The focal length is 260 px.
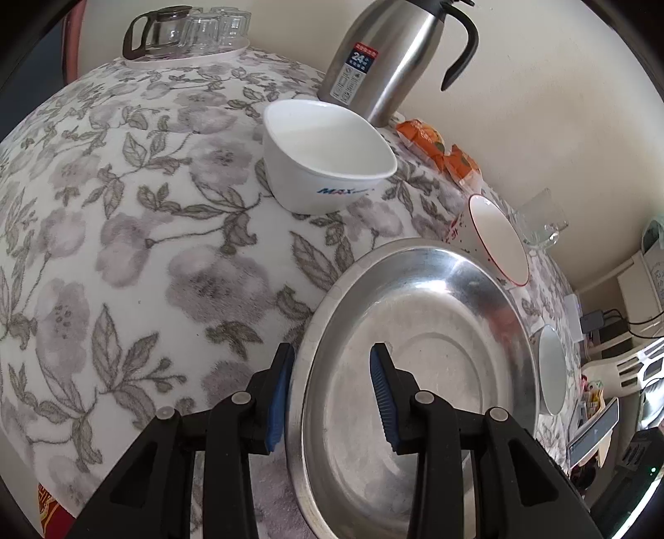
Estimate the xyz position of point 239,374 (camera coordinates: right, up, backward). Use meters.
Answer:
(-0.057, -0.056, -0.145)

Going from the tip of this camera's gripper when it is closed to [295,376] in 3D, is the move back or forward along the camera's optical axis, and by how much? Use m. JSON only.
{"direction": "back", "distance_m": 0.028}

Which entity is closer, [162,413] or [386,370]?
[162,413]

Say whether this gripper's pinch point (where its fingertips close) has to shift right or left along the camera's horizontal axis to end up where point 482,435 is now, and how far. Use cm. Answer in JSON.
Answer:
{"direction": "right", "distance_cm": 5.0}

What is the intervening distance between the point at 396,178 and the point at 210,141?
0.698 feet

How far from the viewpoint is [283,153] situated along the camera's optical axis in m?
0.150

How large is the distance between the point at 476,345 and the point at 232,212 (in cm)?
23.5

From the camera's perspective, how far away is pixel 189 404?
0.410ft

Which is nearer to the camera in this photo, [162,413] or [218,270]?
[162,413]

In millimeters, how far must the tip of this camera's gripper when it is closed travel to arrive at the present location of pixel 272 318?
56

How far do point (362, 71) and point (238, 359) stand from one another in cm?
36.0

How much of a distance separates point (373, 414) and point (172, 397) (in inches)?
4.94

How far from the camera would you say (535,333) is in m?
0.221

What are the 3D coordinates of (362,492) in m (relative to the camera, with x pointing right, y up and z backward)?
(0.019, -0.127, -0.117)

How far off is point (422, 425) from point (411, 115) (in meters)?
0.550

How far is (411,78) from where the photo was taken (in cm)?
26.0

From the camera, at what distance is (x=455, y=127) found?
404 mm

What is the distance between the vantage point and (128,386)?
11.2cm

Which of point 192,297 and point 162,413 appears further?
point 192,297

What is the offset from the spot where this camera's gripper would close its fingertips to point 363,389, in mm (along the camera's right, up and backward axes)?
(20, -29, -16)

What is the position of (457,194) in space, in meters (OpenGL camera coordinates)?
(0.187, 0.135, -0.328)

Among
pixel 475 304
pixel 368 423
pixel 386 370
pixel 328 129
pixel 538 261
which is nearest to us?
pixel 386 370

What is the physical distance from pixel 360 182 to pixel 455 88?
1.352ft

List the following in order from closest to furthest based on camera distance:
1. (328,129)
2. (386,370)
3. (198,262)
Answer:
(386,370), (198,262), (328,129)

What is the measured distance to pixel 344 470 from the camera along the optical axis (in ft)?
0.398

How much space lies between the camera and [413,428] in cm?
6.8

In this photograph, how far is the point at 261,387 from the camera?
0.278ft
